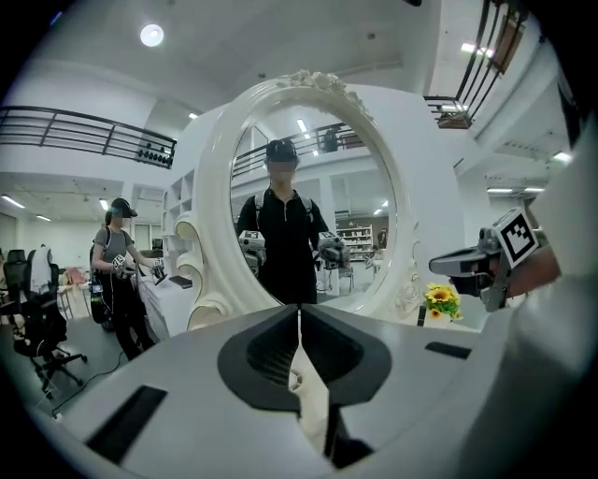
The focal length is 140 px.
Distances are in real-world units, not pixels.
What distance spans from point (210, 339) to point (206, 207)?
0.179m

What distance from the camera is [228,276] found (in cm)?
18.7

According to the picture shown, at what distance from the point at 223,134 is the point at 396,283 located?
0.522m

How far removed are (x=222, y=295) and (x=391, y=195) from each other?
0.500 metres

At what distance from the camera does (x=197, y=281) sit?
17.6 cm

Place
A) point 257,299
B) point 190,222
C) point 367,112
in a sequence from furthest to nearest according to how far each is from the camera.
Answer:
point 367,112 → point 257,299 → point 190,222

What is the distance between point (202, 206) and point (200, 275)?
0.099m

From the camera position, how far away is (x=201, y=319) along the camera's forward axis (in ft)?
0.570

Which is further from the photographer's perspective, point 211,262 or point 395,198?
point 395,198

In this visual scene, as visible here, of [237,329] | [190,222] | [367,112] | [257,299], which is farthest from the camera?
[367,112]

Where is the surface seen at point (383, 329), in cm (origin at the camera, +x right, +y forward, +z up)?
(4.7, 6.4, -5.1)

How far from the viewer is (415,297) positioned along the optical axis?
0.367 metres

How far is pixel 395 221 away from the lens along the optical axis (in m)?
0.386

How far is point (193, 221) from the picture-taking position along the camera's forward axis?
0.171 metres

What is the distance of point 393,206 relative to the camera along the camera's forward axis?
38.8 centimetres

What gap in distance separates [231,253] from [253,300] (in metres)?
0.081

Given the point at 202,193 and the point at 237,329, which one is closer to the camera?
the point at 237,329

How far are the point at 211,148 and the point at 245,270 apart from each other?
0.671 feet

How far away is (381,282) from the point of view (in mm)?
352

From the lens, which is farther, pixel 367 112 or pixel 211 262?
pixel 367 112

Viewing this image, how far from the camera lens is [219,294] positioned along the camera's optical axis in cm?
18.3

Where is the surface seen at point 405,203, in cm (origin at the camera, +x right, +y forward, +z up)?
(32.4, 36.8, 10.6)

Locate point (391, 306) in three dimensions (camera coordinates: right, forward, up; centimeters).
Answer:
(25.8, 33.5, -19.3)
